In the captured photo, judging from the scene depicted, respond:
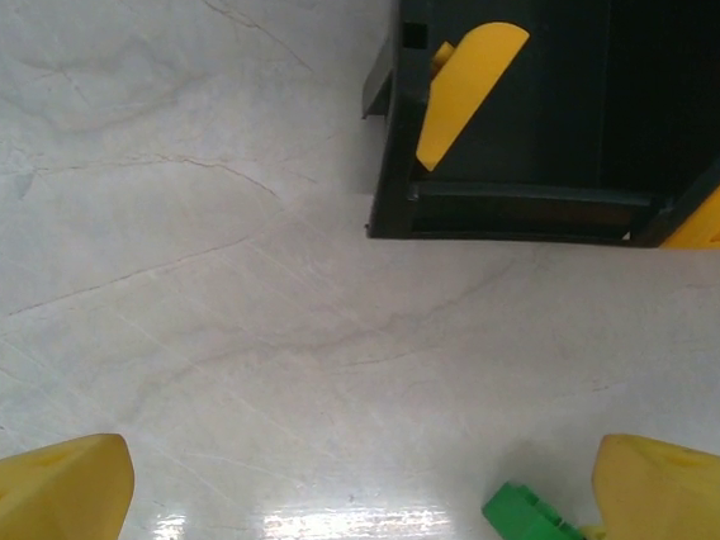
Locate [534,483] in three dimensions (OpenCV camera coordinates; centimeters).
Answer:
(8.4, 10.3, 23.7)

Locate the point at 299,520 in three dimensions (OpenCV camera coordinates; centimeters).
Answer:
(-2.7, 11.3, 22.2)

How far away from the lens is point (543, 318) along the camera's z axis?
23.1cm

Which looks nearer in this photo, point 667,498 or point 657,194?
point 667,498

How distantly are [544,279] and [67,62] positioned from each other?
0.222 meters

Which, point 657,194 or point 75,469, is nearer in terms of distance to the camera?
point 75,469

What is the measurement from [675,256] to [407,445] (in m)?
0.157

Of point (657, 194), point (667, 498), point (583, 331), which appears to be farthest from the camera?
point (583, 331)

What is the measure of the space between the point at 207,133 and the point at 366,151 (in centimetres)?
6.7

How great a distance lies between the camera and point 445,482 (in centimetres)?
23.1

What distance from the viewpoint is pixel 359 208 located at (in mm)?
216

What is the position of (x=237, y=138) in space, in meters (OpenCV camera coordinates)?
(-0.051, -0.054, 0.207)

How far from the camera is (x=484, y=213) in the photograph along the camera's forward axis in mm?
183

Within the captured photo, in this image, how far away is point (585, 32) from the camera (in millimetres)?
220

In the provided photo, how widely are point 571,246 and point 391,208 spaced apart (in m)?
0.104

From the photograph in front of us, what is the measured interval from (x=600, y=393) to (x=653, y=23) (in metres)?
0.163

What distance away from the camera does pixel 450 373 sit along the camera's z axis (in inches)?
8.94

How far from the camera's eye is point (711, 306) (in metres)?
0.243

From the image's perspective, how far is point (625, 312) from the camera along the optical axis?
9.33 inches

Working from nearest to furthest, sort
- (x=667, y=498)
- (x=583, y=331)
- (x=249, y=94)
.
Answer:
(x=667, y=498)
(x=249, y=94)
(x=583, y=331)

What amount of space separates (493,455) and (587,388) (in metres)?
0.056

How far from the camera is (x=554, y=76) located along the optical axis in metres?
0.220
